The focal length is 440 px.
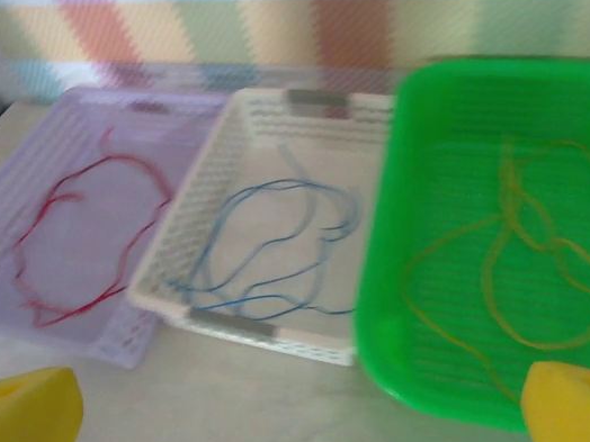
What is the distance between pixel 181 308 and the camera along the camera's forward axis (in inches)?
14.69

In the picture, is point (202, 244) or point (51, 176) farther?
point (51, 176)

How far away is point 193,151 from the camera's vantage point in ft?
1.999

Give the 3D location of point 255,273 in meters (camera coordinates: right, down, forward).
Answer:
(-0.043, 0.057, 0.476)

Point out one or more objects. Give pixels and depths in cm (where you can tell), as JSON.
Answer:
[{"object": "blue-grey cable", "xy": [266, 188]}, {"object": "white basket", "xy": [276, 339], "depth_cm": 34.5}]

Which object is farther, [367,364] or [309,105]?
[309,105]

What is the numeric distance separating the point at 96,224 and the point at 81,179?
0.094 m

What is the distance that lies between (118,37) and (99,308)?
0.370m

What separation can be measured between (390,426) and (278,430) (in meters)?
0.095

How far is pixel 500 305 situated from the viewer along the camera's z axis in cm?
41.2

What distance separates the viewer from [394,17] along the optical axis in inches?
18.89

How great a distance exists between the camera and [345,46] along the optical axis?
1.719 feet

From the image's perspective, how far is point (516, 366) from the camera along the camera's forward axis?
1.243 feet

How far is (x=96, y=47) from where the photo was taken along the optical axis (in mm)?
628

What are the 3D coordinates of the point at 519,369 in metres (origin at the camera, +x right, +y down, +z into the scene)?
(0.193, 0.127, 0.377)

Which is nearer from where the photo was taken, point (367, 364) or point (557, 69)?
point (367, 364)

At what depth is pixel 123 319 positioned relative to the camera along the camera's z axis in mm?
421

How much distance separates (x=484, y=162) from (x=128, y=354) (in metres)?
0.442
